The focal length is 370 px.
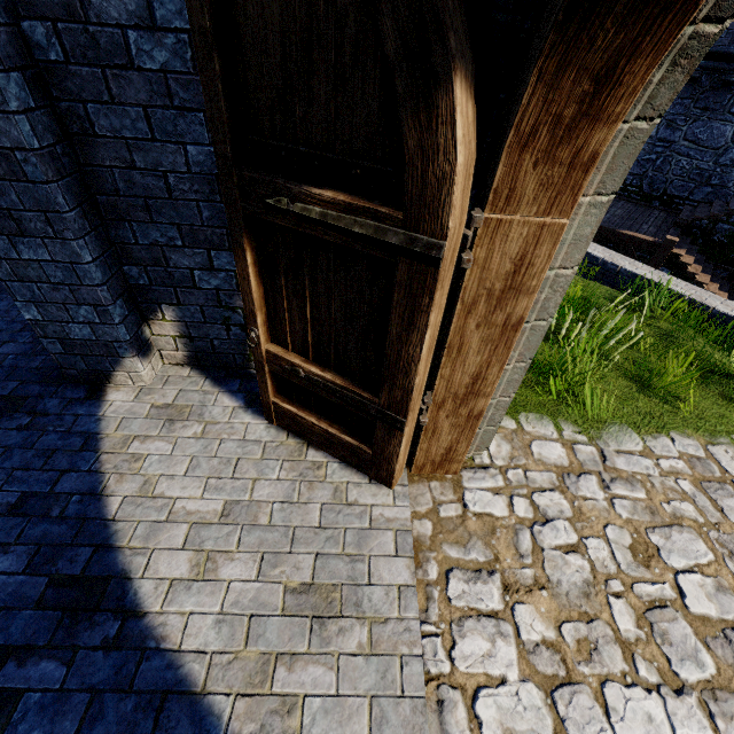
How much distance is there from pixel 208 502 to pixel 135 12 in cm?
311

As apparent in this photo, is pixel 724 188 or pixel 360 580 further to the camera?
pixel 724 188

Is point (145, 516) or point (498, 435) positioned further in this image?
point (498, 435)

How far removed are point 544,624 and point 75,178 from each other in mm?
4370

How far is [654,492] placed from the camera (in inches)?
125

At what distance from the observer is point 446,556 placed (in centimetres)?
266

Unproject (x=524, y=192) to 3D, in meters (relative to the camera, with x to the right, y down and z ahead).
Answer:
(0.68, -0.75, 1.58)

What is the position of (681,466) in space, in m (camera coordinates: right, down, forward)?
(2.93, 0.92, 3.42)

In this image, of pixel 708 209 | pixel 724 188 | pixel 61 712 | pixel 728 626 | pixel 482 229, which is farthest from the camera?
pixel 724 188

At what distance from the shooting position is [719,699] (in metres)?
2.18

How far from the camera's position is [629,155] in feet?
5.46

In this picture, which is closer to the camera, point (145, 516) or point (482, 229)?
point (482, 229)

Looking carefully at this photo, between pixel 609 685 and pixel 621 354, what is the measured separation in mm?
3620

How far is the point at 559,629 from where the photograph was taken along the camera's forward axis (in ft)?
7.80

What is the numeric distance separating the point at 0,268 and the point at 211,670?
3183mm

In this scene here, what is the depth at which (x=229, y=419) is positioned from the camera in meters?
3.41

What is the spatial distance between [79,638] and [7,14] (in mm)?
3549

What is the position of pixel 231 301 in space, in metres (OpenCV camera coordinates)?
(-1.23, -0.59, 3.31)

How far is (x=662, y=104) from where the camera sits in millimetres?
1498

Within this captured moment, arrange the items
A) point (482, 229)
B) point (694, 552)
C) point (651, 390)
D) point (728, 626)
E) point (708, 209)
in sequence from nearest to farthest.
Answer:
point (482, 229) → point (728, 626) → point (694, 552) → point (651, 390) → point (708, 209)

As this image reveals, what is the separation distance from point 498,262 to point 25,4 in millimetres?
2936

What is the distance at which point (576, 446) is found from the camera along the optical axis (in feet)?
11.4

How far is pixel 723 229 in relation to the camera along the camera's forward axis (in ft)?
46.1
